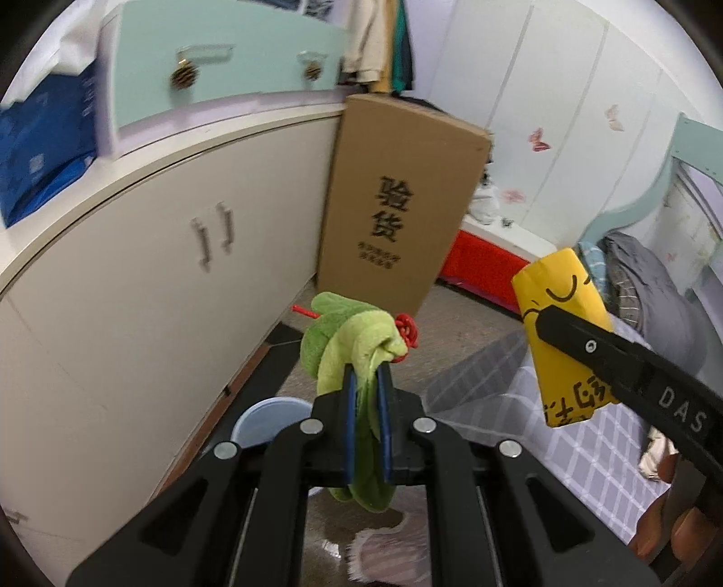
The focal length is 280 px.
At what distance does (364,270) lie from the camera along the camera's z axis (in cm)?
105.0

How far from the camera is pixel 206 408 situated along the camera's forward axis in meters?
0.697

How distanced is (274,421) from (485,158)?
0.913m

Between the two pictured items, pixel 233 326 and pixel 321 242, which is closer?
pixel 233 326

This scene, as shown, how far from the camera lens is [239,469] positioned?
0.192 ft

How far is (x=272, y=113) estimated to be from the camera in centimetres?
54.7

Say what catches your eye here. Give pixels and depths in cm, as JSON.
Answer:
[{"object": "pale blue bin", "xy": [266, 420], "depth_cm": 63.6}, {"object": "bag", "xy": [561, 380], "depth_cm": 10.8}, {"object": "tall cardboard box", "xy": [397, 203], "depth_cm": 83.3}, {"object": "white cabinet", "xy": [135, 271], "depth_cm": 32.9}]

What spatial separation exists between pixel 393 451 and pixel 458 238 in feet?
4.149

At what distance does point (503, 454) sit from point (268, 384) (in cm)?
94.7

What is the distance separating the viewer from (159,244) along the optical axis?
361 mm

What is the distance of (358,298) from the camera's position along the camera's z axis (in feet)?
3.784

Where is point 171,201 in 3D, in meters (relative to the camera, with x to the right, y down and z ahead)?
(-0.307, -0.160, 0.347)

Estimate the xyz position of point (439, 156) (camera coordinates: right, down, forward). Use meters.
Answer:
(0.213, -0.408, 0.683)

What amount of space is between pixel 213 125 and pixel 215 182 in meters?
0.144

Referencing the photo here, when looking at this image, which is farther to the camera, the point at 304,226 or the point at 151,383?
the point at 304,226

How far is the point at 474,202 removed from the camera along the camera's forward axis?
118.2 cm

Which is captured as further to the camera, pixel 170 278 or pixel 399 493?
pixel 170 278

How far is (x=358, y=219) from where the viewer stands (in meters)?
0.919
